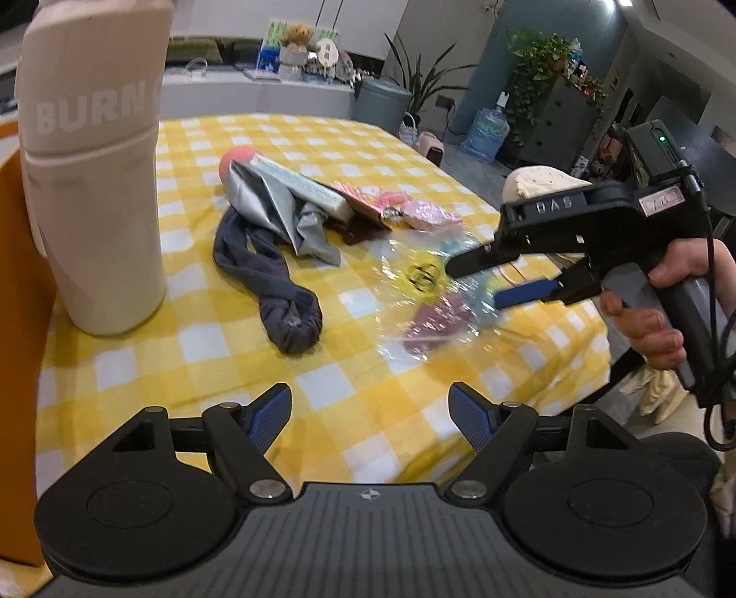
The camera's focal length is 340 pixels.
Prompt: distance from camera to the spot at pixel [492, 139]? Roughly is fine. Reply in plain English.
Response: From the viewpoint of this photo, the spot at pixel [492, 139] is 2069 mm away.

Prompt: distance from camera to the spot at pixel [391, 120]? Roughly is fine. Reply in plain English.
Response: From the viewpoint of this photo, the spot at pixel [391, 120] is 1348 mm away.

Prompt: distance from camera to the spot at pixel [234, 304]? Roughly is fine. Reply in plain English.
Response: From the viewpoint of this photo, the spot at pixel [234, 304] is 216 mm away.

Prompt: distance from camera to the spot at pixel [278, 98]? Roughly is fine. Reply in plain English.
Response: From the viewpoint of this photo, the spot at pixel [278, 98] is 1209 mm away.

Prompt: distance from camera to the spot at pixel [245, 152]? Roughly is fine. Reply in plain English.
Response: From the viewpoint of this photo, the spot at pixel [245, 152] is 285 mm away.

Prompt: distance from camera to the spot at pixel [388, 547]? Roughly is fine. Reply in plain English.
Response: From the viewpoint of this photo, the spot at pixel [388, 547] is 44 mm away.

